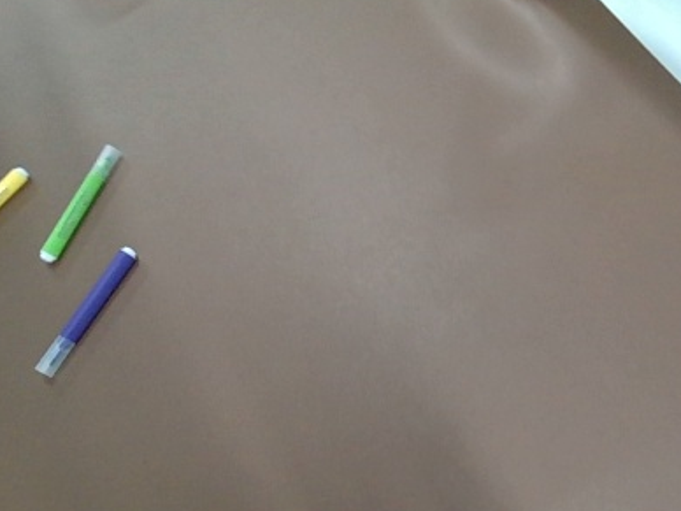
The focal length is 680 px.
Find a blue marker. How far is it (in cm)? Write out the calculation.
Position in the image: (123, 260)
Edge pixels: (43, 373), (133, 249)
Size in pixels = √((133 − 43)² + (373 − 249)²) = 153 px
Physical size ≈ 13.0 cm
Depth = focal length × physical size / size in pixels = 680 × 13.0 / 153 = 57.8 cm
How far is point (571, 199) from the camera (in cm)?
54.4
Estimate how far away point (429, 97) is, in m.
0.62
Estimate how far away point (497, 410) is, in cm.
48.7
